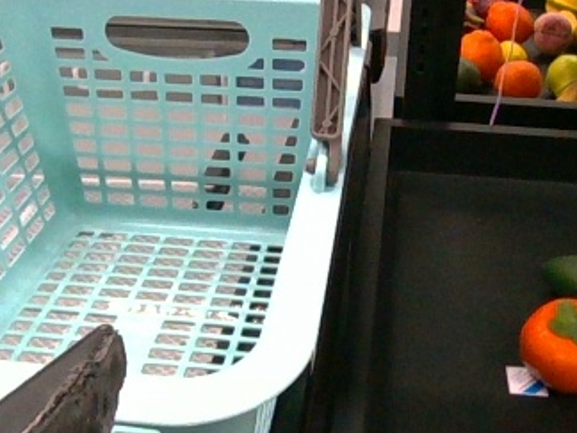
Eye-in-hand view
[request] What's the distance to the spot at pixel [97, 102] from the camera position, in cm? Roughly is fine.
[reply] ~54 centimeters.
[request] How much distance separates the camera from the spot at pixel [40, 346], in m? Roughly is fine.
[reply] ~0.47 meters.
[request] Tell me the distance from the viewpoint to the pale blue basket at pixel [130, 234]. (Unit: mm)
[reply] ~571 millimeters.
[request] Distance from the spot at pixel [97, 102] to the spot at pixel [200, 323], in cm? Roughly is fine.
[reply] ~19 centimeters.
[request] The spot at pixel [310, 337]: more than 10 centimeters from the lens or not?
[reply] Yes.
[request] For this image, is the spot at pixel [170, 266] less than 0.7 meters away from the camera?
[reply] Yes.
